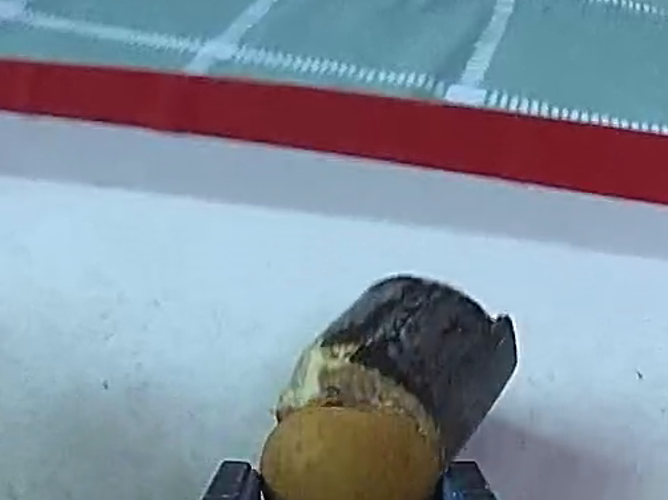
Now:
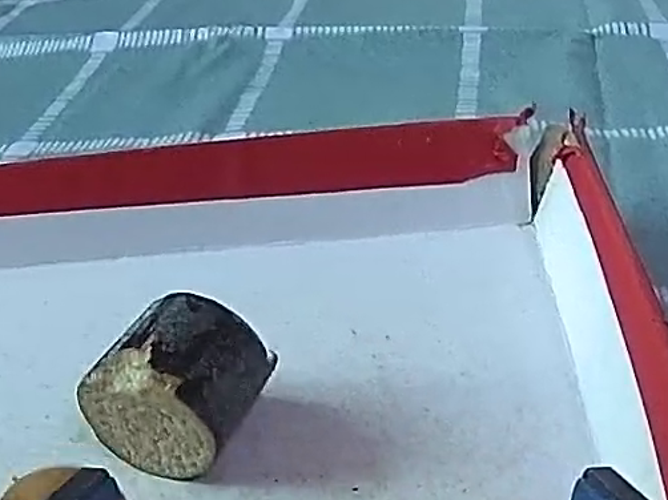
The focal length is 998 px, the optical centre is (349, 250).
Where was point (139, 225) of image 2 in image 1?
[390, 186]
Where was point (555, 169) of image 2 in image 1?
out of view
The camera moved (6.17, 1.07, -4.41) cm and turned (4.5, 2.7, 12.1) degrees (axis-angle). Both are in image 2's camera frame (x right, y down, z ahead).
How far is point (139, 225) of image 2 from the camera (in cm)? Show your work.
In image 1: (390, 186)
Lens distortion: small
Without the rotation = (390, 186) rotated by (-4.5, -2.7, -12.1) degrees = (337, 262)
Shift in x = 337 - 139 = 198 px
Pixels from centre = 337 - 349 = -12 px
Depth = (focal length * move right - pixels from centre * move ahead) / shift = (998 * 6.17 - (-12) * (-4.41)) / 198 = (6157.66 - 52.92) / 198 = 6104.74 / 198 = 30.8 cm
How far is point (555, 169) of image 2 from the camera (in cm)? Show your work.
In image 1: out of view, so can't triangulate
Estimated depth ~ 28.9 cm
